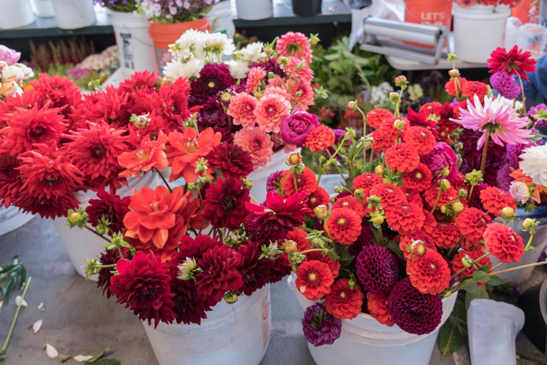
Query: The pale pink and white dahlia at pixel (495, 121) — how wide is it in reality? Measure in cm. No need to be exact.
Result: About 15 centimeters
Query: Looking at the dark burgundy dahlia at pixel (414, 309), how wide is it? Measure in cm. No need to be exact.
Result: About 10 centimeters
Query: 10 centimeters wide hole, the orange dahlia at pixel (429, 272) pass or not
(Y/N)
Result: Y
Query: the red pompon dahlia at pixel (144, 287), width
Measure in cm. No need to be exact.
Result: About 13 centimeters
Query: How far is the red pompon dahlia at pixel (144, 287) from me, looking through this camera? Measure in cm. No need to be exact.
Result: About 110 centimeters
